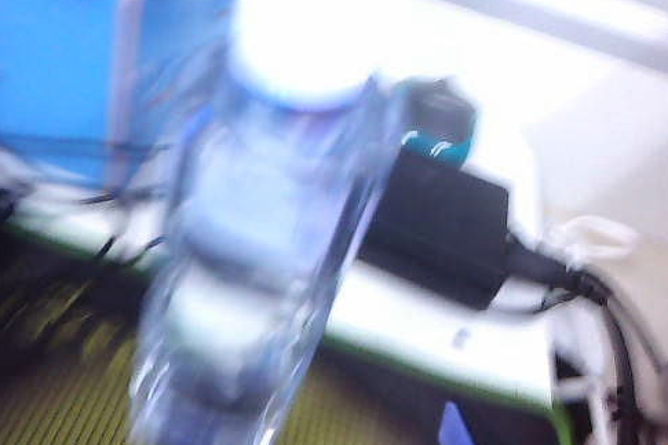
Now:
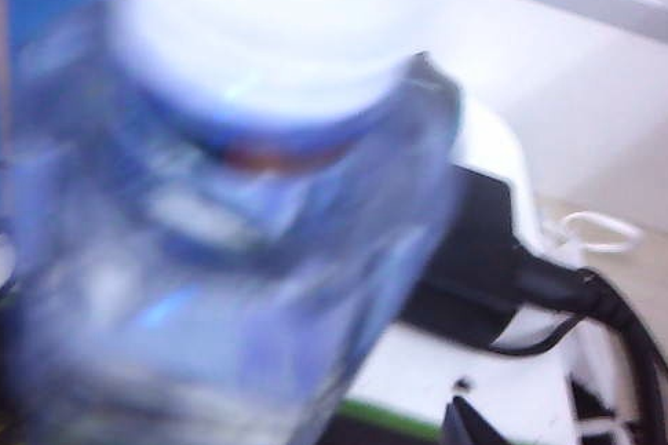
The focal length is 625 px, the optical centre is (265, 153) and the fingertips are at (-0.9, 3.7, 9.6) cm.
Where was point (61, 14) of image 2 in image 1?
[172, 40]
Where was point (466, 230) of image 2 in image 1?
[469, 218]
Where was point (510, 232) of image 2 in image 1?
[505, 223]
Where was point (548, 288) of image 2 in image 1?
[537, 266]
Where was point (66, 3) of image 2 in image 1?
[175, 32]
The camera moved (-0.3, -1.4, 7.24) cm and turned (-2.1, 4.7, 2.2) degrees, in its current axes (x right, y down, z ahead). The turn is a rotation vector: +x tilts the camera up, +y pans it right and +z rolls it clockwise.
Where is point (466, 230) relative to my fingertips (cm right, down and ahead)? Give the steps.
Same point in image 1: (469, 218)
Lens distortion: small
With the camera's turn undone = (469, 218) rotated by (2.1, -4.7, -2.2) degrees = (415, 187)
Disparity in x = 415 - 466 = -51 px
Pixels from centre = 415 - 265 = 150 px
Depth = (focal length * move right - pixels from centre * move ahead) / disparity = (625 * (-0.3) - 150 * 7.24) / (-51) = (-187.5 - 1086) / (-51) = -1273.5 / (-51) = 25.0 cm
Right of the camera = (x - centre x) * depth / focal length = (466 - 265) * 25.0 / 625 = 8.0 cm
Down from the camera = (y - centre y) * depth / focal length = (230 - 153) * 25.0 / 625 = 3.1 cm
Offset = (right, down, depth) - fingertips = (8.0, 3.1, 25.0) - (-0.9, 3.7, 9.6) = (8.9, -0.6, 15.4) cm
Between the fingers? no
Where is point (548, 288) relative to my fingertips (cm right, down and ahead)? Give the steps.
Same point in image 1: (537, 266)
Lens distortion: small
With the camera's turn undone = (537, 266) rotated by (2.1, -4.7, -2.2) degrees = (480, 230)
Disparity in x = 480 - 548 = -68 px
Pixels from centre = 480 - 265 = 215 px
Depth = (focal length * move right - pixels from centre * move ahead) / disparity = (625 * (-0.3) - 215 * 7.24) / (-68) = (-187.5 - 1556.6) / (-68) = -1744.1 / (-68) = 25.6 cm
Right of the camera = (x - centre x) * depth / focal length = (548 - 265) * 25.6 / 625 = 11.6 cm
Down from the camera = (y - centre y) * depth / focal length = (288 - 153) * 25.6 / 625 = 5.5 cm
Offset = (right, down, depth) - fingertips = (11.6, 5.5, 25.6) - (-0.9, 3.7, 9.6) = (12.5, 1.8, 16.0) cm
Between the fingers? no
